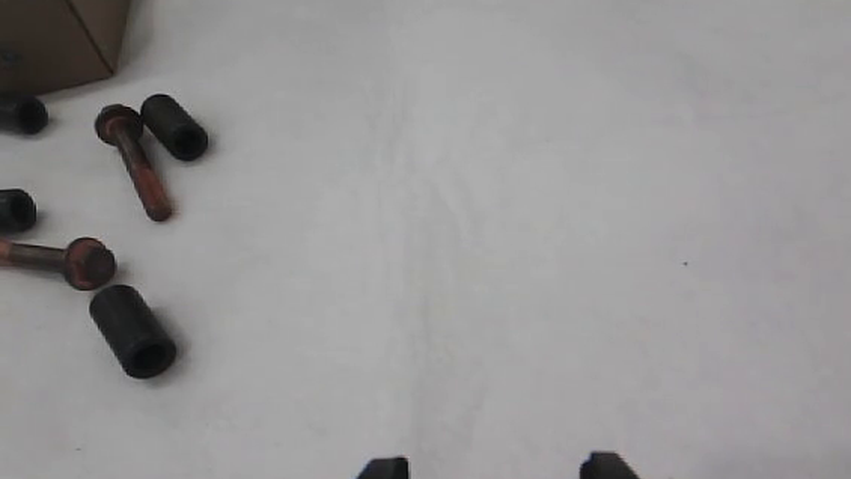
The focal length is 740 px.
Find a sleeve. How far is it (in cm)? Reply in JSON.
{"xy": [133, 332], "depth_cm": 25.1}
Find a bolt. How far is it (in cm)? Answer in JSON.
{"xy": [133, 161], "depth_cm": 32.4}
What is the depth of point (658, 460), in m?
0.215
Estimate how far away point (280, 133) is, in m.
0.346
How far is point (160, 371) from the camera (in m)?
0.258
